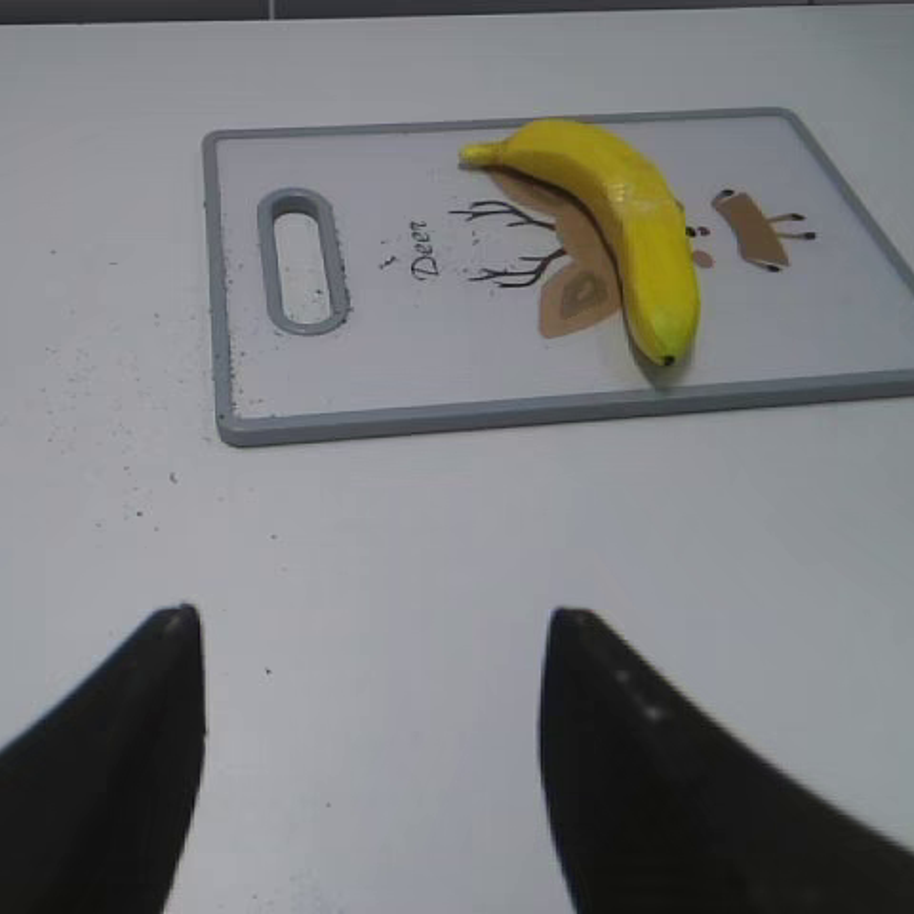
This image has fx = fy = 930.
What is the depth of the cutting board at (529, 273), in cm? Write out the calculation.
Actual size ≈ 35.6 cm
Edges: (212, 289), (898, 256)
Apparent size = √((898 − 212)² + (289 − 256)²) = 687 px
Depth = focal length × actual size ÷ apparent size = 930 × 35.6 ÷ 687 = 48.2 cm
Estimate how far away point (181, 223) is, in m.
0.511
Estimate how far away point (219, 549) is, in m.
0.385
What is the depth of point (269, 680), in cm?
34.9
